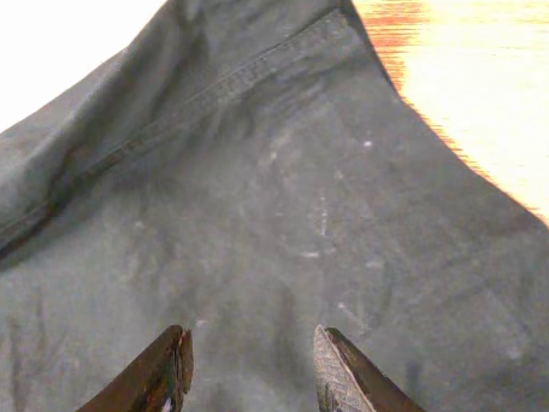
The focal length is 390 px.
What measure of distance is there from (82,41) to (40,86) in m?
0.05

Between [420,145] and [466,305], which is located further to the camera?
[420,145]

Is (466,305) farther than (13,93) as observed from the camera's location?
No

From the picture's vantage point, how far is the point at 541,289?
168mm

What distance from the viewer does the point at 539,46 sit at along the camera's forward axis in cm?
19.1

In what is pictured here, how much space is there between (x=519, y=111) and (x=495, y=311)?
0.304 ft

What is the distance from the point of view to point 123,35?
0.913ft

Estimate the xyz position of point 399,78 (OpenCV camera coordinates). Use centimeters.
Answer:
(6.5, -6.7, 20.8)

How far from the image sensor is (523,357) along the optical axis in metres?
0.16

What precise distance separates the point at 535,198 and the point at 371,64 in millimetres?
103

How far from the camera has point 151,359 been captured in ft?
0.23

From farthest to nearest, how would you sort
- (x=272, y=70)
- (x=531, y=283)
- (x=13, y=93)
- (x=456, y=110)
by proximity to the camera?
1. (x=13, y=93)
2. (x=272, y=70)
3. (x=456, y=110)
4. (x=531, y=283)

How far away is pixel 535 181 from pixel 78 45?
311mm

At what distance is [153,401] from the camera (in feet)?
0.21

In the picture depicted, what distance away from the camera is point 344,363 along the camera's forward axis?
73 millimetres

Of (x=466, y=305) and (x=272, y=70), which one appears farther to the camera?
(x=272, y=70)

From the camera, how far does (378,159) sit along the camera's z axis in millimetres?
201

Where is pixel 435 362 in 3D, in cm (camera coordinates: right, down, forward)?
(6.9, 6.7, 17.2)

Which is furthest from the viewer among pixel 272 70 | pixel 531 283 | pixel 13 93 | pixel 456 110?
pixel 13 93

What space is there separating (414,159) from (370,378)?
0.486ft

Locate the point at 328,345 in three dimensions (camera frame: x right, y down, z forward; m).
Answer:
(0.012, 0.030, 0.086)

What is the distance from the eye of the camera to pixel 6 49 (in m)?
0.32

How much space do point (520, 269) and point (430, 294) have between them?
3.8cm
